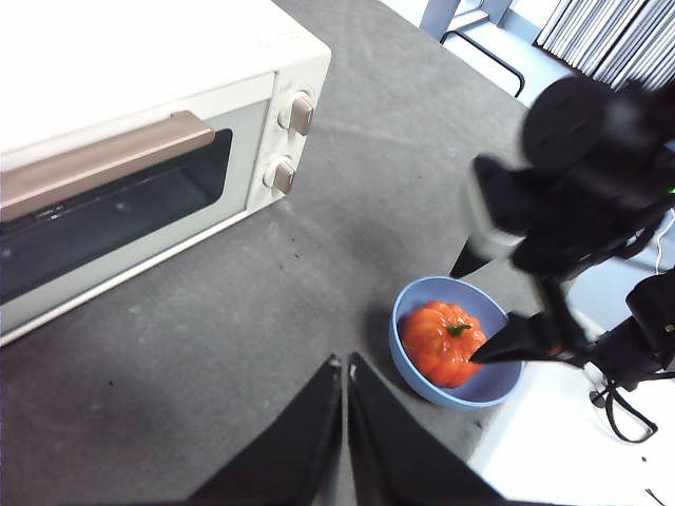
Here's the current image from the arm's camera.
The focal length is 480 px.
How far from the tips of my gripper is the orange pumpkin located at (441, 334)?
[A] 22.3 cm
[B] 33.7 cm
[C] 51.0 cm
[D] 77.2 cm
B
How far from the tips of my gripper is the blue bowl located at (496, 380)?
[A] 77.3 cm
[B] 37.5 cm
B
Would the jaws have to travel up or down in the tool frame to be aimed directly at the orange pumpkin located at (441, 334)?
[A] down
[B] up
A
